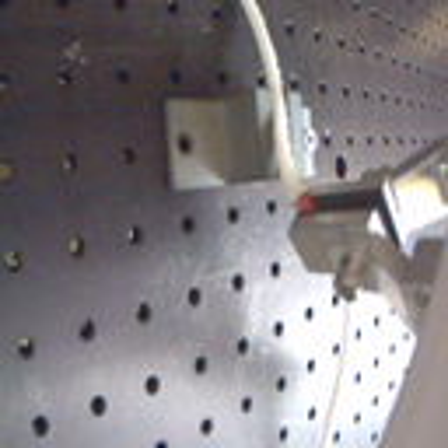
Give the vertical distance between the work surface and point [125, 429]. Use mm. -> around 0 millimeters
